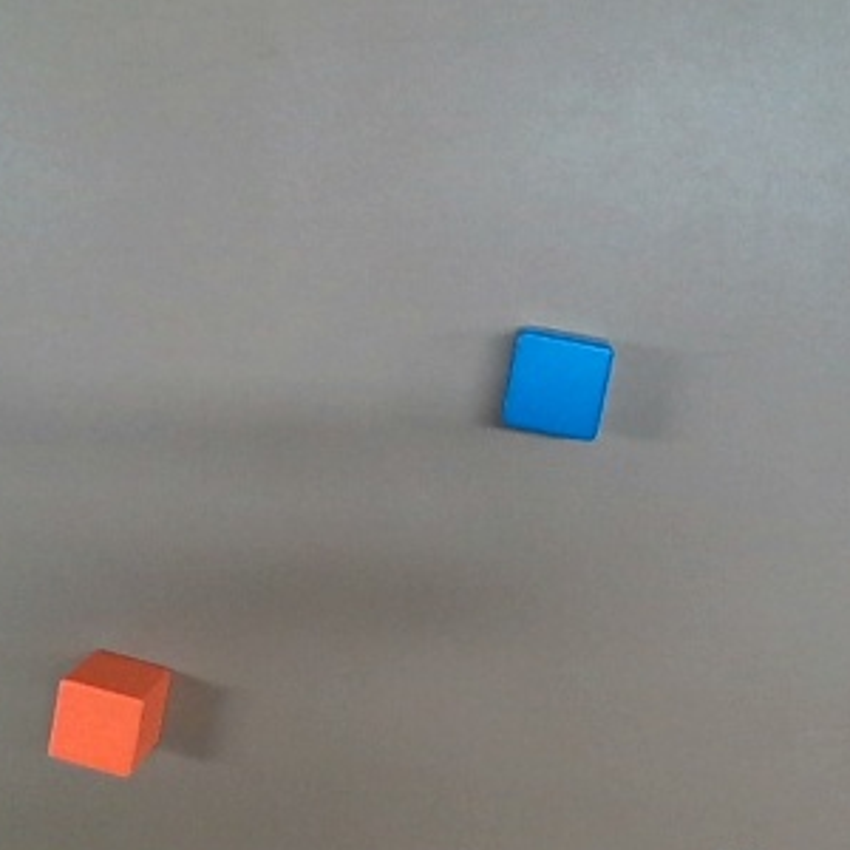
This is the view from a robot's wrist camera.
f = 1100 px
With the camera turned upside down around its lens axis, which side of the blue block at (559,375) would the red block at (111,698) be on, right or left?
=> Right
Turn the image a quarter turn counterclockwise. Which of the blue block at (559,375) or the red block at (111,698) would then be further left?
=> The blue block
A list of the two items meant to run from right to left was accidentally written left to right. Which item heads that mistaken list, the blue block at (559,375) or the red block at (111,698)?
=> The red block
